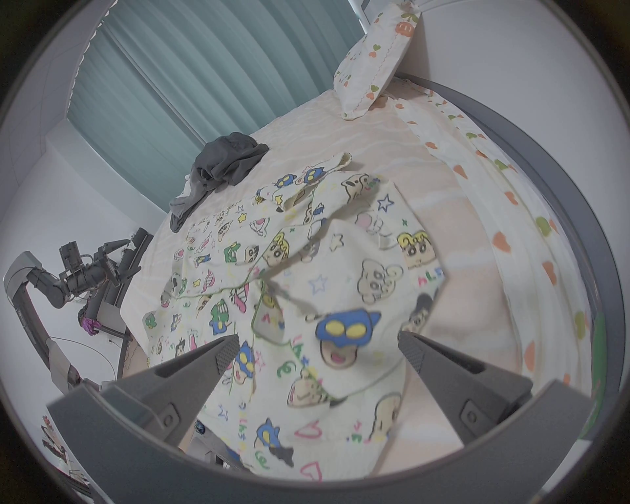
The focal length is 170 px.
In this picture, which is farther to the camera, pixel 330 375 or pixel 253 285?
pixel 253 285

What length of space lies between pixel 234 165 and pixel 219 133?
131.3cm

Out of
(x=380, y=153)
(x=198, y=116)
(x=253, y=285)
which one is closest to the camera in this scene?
(x=253, y=285)

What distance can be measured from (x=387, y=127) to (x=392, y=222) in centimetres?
27.3

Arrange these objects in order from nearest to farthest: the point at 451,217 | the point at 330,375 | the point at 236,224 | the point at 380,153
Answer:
1. the point at 330,375
2. the point at 451,217
3. the point at 380,153
4. the point at 236,224

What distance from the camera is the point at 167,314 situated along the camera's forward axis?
12.21 inches

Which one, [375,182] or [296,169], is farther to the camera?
[296,169]

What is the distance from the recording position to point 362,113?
15.50 inches

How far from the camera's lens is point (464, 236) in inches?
5.20

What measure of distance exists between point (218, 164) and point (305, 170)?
37.9 cm

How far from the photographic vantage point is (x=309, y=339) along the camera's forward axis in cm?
13.0

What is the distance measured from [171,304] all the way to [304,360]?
0.374 meters

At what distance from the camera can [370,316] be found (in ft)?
0.418

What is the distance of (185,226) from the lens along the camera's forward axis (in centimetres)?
59.1

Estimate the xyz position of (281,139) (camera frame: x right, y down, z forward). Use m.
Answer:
(-0.120, -0.413, 0.553)

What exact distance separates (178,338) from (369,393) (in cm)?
33.3

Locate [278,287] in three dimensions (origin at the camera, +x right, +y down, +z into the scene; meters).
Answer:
(-0.044, 0.043, 0.202)

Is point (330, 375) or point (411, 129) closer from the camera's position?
point (330, 375)

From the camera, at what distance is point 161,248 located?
0.687m

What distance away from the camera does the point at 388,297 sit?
0.466 feet

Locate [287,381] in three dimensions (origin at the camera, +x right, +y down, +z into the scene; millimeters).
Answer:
(-24, 117, 130)

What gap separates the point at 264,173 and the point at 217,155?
0.212 m

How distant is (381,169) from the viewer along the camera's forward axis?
0.228m
